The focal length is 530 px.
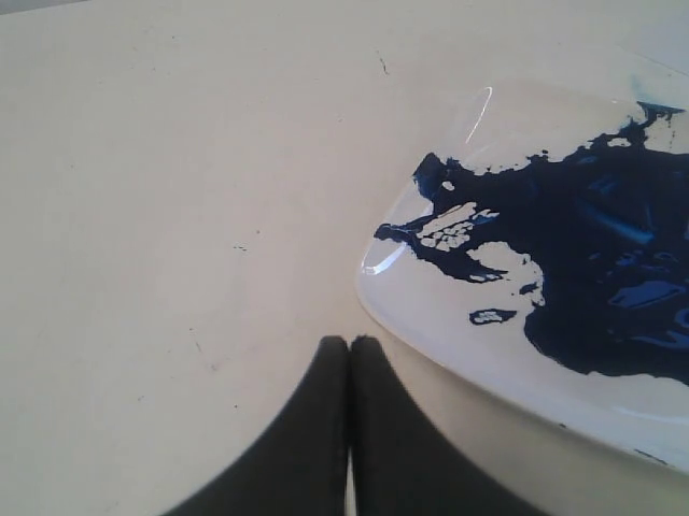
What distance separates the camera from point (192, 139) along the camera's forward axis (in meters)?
0.411

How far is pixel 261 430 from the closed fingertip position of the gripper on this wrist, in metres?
0.142

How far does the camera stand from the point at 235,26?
1.794 feet

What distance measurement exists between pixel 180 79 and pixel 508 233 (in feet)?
1.083

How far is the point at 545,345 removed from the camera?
256 millimetres

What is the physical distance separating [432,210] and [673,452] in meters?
0.167

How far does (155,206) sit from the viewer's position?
35.9 centimetres

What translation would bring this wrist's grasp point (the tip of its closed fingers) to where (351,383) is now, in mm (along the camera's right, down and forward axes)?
(0, -6, -26)

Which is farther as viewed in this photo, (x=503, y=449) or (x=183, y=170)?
(x=183, y=170)

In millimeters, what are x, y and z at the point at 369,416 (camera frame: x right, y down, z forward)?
(4, 29, 84)

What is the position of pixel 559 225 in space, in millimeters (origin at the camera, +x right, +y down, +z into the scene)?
(124, -5, 306)

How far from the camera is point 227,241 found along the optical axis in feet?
1.082

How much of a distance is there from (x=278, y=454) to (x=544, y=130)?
0.339 metres

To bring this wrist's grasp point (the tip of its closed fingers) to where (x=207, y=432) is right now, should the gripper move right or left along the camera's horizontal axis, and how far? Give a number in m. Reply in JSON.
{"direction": "left", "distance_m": 0.064}

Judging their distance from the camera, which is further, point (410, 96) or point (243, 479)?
point (410, 96)

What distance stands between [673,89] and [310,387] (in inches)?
16.24

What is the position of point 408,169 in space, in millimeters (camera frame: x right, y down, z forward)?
(45, -44, 362)

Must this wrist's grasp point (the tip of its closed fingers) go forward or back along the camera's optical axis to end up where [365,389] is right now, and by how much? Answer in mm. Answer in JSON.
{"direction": "back", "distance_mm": 29}

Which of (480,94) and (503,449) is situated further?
(480,94)

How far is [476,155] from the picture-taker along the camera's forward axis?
0.353 metres

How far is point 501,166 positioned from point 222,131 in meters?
0.212

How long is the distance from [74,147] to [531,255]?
1.137 ft

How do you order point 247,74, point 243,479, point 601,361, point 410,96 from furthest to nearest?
point 247,74, point 410,96, point 601,361, point 243,479

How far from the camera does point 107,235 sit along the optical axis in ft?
1.125

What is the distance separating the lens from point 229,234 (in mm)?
333

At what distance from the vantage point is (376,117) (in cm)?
40.8

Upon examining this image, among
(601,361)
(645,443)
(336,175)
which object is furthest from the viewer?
(336,175)
